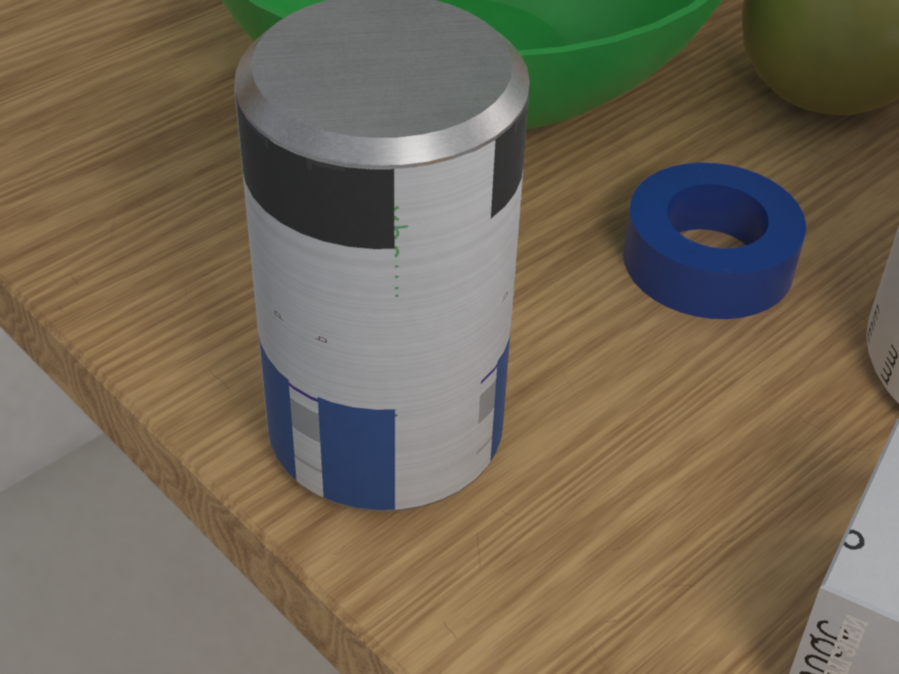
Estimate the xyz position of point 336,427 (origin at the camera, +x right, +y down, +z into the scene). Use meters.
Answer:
(-0.028, 0.023, 0.346)

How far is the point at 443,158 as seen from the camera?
290mm

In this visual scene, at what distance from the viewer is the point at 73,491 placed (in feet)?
4.871

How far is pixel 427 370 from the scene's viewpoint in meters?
0.332

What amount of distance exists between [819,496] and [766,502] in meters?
0.015

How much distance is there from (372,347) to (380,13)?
0.256 feet

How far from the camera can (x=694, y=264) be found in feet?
1.374

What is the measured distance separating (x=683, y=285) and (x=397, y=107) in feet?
0.513

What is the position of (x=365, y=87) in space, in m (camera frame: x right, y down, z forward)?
(-0.018, -0.054, 0.300)

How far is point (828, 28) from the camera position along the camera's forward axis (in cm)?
46.7

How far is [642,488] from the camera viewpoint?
380 mm

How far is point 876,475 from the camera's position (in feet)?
1.061

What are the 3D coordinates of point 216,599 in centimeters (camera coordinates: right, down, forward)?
(-23.3, 26.4, 139.0)

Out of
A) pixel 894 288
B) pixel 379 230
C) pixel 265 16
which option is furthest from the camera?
pixel 265 16

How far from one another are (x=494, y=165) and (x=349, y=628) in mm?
124

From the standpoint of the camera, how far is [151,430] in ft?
1.287

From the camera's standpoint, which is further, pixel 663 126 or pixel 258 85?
pixel 663 126

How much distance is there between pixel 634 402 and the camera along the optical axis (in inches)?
15.87

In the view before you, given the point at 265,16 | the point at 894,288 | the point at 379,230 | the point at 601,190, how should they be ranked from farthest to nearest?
1. the point at 601,190
2. the point at 265,16
3. the point at 894,288
4. the point at 379,230

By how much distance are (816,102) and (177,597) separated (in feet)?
3.428

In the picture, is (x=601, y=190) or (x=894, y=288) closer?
(x=894, y=288)

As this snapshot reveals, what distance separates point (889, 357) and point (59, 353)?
24.6 cm

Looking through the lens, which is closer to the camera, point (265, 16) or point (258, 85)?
point (258, 85)
